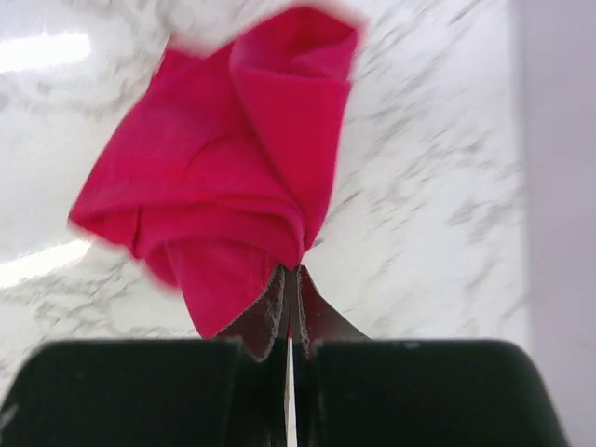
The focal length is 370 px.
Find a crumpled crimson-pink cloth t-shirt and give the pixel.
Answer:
[233,168]

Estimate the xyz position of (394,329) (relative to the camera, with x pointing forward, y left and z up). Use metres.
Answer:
(0.449, -0.121, -0.130)

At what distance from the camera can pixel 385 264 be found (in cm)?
42.6

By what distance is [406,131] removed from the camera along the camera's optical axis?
15.95 inches

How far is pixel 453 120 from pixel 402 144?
0.078 meters

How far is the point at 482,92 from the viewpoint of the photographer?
17.33 inches

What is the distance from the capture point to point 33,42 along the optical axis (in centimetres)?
26.1

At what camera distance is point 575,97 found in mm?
406

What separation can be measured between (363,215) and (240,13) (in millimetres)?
230

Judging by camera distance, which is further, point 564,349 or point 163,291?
point 564,349

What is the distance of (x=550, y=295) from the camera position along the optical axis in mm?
510

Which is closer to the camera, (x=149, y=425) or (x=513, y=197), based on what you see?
(x=149, y=425)

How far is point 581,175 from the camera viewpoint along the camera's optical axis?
42.6 cm

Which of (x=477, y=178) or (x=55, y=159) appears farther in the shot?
(x=477, y=178)

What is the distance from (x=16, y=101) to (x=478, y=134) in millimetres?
469

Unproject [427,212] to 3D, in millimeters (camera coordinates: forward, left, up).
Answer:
(438, -159, 14)

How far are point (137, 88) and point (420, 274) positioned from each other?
14.46 inches

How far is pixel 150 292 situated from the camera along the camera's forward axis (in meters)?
0.325
